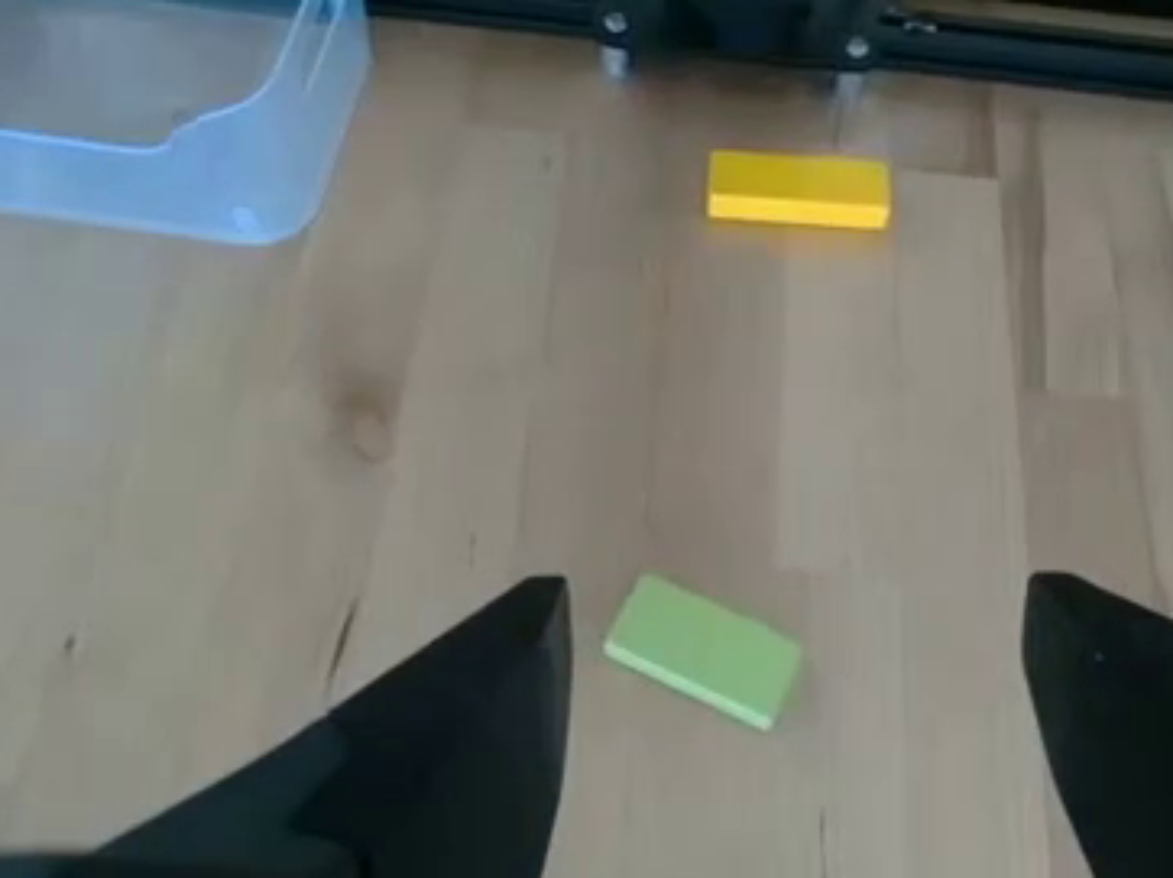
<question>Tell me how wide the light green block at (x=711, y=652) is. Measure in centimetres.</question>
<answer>Around 3.0 centimetres</answer>
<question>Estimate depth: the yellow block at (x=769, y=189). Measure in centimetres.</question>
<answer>Around 43.9 centimetres</answer>
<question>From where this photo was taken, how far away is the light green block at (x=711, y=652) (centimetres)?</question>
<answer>Around 35.1 centimetres</answer>
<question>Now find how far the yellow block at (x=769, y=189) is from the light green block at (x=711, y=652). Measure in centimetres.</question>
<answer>Around 19.9 centimetres</answer>
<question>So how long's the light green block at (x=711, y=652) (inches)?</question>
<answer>Around 2.4 inches</answer>
